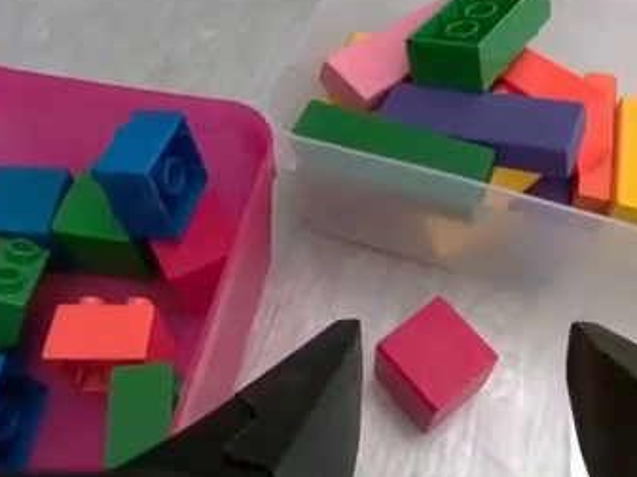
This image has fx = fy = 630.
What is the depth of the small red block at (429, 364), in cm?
22.4
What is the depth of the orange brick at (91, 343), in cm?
19.3
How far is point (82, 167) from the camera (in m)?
0.237
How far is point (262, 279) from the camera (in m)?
0.239
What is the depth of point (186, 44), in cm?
31.9
